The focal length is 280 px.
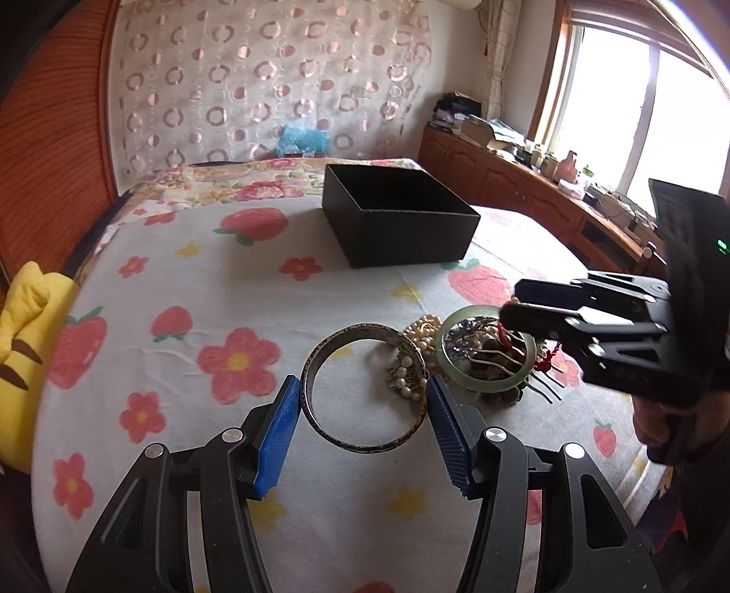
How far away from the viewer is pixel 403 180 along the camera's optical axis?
1.055ft

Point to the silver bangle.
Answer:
(365, 388)

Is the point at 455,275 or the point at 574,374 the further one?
the point at 455,275

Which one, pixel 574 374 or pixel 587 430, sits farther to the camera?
pixel 574 374

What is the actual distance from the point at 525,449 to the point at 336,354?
13.3 cm

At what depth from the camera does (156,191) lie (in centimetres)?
81.4

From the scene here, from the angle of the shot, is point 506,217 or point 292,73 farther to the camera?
point 292,73

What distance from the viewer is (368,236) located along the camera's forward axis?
0.734 feet

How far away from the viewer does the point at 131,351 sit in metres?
0.147

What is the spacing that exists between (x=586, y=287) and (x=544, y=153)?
189.2cm

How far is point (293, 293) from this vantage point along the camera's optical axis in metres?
0.212

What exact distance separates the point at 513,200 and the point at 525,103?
928 millimetres

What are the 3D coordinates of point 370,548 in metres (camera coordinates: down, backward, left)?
(0.115, -0.099, -0.003)

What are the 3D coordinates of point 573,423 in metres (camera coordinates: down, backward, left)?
(0.089, -0.161, -0.163)

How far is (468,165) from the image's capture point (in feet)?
5.317

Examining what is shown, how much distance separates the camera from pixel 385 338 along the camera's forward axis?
0.136 m

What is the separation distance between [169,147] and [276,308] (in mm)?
2088

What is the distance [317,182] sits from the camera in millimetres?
1105
